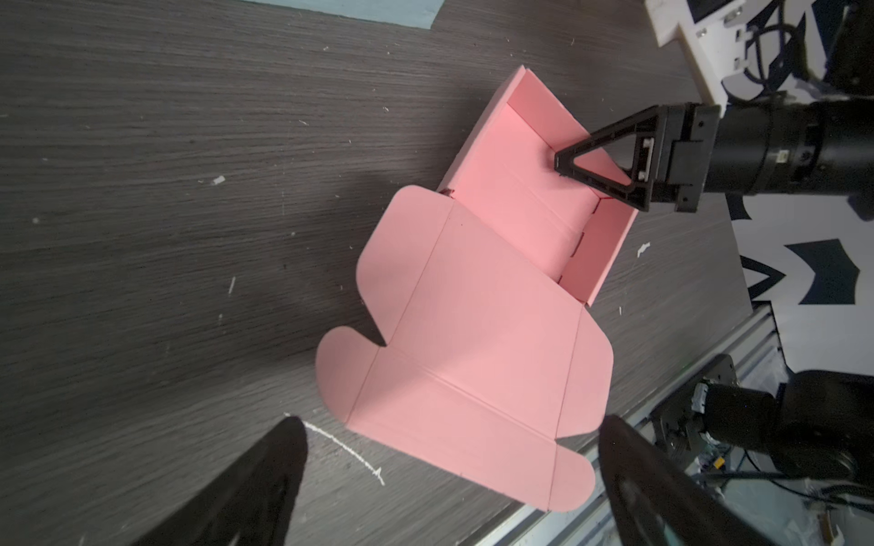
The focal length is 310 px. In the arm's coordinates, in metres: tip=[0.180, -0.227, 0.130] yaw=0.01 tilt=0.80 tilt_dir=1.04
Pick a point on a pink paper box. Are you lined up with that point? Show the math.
Pink paper box: pixel (487, 260)
Going straight down, the gripper lands at: (396, 403)
Gap right in the image ≈ 0.056 m
Gap up in the image ≈ 0.065 m
Image right, in the arm's axes = (cos(yaw), sin(yaw)) = (cos(0.01), sin(0.01)) = (1.000, 0.010)
Image up, in the arm's axes = (-sin(yaw), cos(yaw)) = (-0.010, 1.000)
Move = gap right · image right + gap up · image up = 0.056 · (1.000, 0.010) + 0.065 · (-0.010, 1.000) = (0.055, 0.066) m
Goal = tip + move = (0.180, -0.227) + (0.055, 0.066) = (0.235, -0.161) m
Length of the move = √(0.055² + 0.066²) = 0.086 m
Lined up (within 0.02 m)? 0.086 ≥ 0.02, so no
